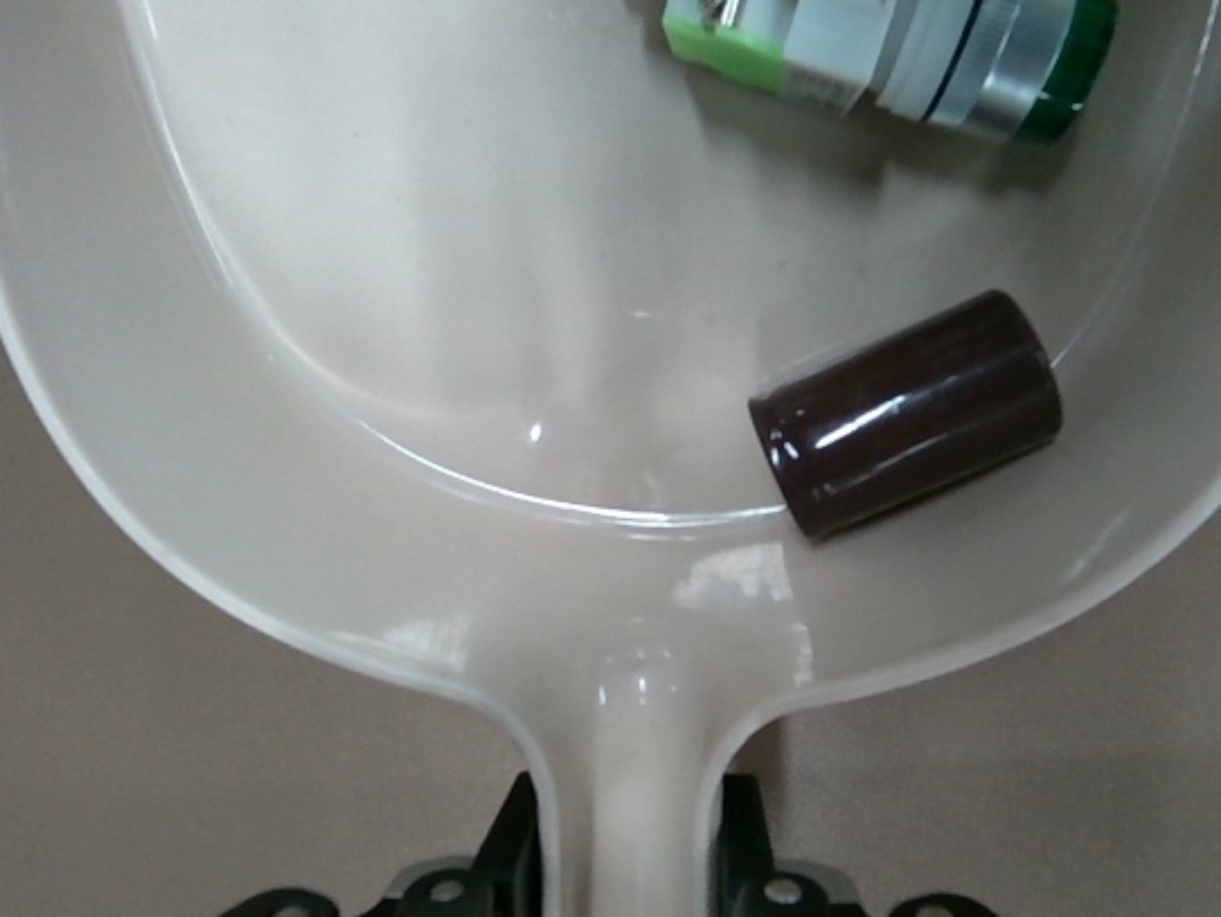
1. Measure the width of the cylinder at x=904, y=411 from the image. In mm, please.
34
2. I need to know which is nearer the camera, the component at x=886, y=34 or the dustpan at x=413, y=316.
component
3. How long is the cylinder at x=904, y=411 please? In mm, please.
58
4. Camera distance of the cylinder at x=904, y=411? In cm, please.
17.5
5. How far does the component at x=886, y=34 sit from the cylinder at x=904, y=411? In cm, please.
7.0
